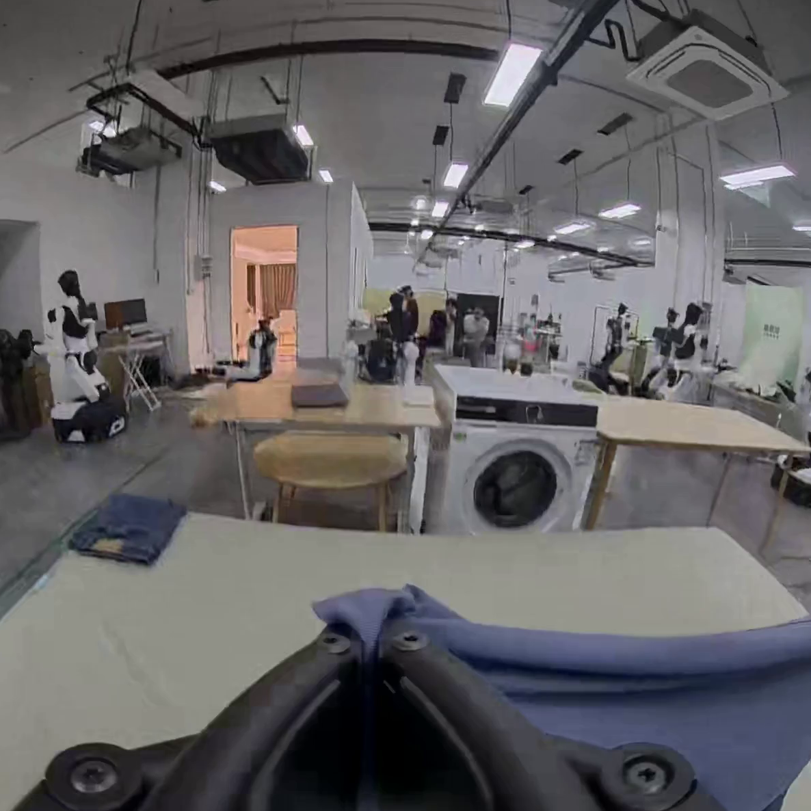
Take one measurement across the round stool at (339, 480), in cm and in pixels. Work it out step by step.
Actual span ≈ 52.5 cm
Endpoints: (265, 477), (388, 483)
Span in pixels = √((388 − 265)² + (483 − 477)²) = 123 px
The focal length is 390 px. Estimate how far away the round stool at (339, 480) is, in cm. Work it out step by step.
Depth = focal length × actual span / span in pixels = 390 × 52.5 / 123 = 166.5 cm
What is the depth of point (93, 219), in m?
3.73
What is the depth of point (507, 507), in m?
1.50
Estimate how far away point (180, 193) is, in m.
4.58
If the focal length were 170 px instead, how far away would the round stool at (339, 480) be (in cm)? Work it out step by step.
Depth = focal length × actual span / span in pixels = 170 × 52.5 / 123 = 72.6 cm
